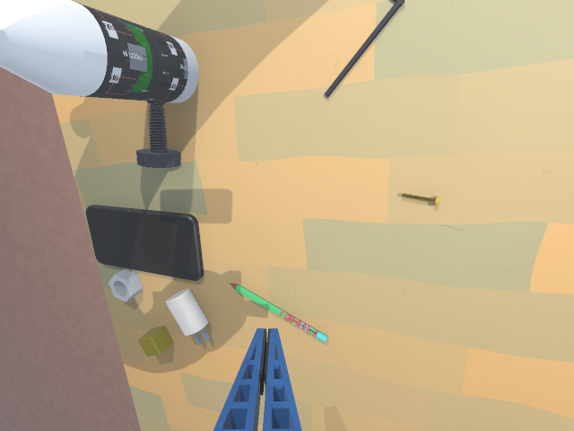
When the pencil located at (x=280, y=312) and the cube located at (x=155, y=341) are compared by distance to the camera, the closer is the pencil.
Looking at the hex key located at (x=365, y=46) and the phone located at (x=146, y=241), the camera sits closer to the hex key.
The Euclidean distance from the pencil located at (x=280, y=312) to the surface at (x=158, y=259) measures 15 centimetres.
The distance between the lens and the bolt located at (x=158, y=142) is 28 centimetres.
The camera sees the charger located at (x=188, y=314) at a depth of 33 centimetres.
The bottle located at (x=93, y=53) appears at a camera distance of 18 centimetres.
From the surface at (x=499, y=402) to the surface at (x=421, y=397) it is 6 centimetres.
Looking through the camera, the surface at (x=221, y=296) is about 34 centimetres away.
